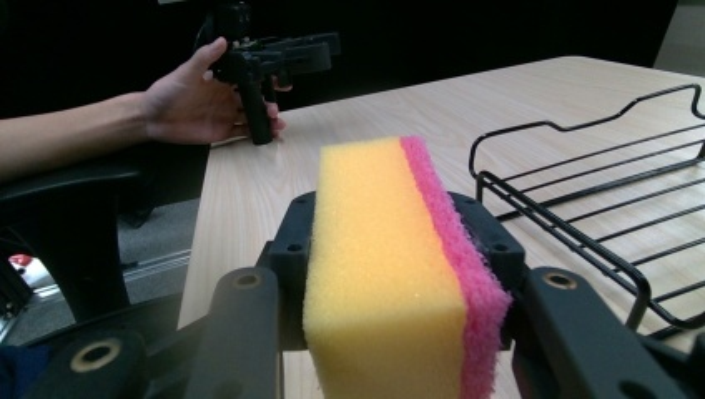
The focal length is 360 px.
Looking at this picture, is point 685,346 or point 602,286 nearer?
point 685,346

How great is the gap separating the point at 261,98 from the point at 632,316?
1.211 ft

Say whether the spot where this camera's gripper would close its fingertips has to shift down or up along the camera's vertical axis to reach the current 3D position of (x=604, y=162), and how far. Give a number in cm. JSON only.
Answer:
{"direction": "up", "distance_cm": 3.7}

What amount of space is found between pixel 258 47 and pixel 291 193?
17.6 centimetres

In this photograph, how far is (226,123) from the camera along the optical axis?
1.390 ft

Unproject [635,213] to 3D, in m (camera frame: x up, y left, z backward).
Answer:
(-0.010, -0.185, -0.233)

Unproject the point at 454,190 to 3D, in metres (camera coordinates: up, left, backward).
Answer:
(0.007, -0.081, -0.285)

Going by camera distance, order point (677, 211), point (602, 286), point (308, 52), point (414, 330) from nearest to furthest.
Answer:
point (414, 330), point (602, 286), point (677, 211), point (308, 52)

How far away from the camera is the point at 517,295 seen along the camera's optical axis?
2.91 inches

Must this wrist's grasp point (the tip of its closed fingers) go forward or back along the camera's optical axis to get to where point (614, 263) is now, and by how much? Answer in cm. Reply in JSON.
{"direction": "forward", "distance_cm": 2.9}

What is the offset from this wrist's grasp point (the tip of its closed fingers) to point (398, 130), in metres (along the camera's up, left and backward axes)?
(0.084, -0.044, -0.297)

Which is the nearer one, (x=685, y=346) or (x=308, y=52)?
(x=685, y=346)

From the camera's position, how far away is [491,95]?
1.543 ft

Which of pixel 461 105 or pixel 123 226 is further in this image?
pixel 123 226

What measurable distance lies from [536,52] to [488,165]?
0.875m

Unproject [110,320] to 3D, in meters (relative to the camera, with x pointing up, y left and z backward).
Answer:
(-0.140, 0.279, -0.414)

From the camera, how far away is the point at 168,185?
1449mm

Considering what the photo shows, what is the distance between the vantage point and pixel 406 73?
97.9cm

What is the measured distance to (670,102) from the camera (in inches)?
15.01

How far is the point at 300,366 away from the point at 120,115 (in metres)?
0.346

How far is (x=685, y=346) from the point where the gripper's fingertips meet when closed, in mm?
153

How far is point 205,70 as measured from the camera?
0.359 meters

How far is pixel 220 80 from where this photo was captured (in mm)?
374

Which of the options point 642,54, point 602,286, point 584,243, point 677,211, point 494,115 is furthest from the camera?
point 642,54

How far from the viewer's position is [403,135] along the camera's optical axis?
1.293 ft

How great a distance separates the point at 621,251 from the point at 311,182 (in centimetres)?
23.1

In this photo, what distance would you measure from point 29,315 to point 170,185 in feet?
2.045
